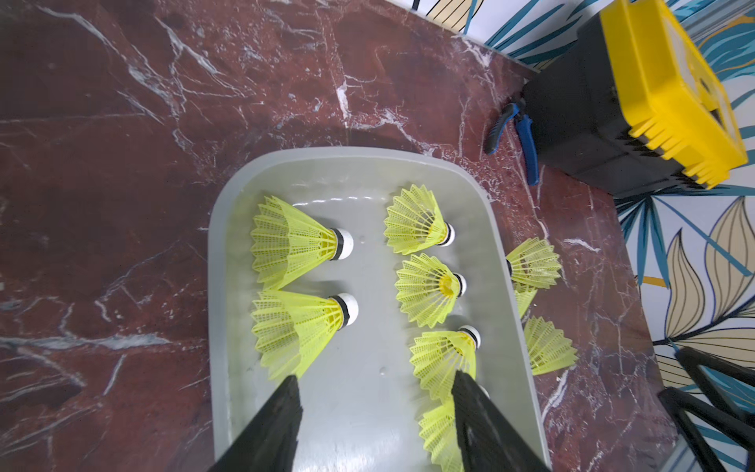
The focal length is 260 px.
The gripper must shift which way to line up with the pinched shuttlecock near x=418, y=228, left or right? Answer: right
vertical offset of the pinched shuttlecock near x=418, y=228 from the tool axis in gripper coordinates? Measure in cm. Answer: down: 2.2
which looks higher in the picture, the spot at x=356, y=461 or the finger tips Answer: the finger tips
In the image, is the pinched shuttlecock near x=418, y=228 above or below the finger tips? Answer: above
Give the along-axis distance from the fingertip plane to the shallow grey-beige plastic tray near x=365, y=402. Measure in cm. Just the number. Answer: 8.5
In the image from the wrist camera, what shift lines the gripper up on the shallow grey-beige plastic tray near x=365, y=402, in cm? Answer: left: 1.0; down: 14.2
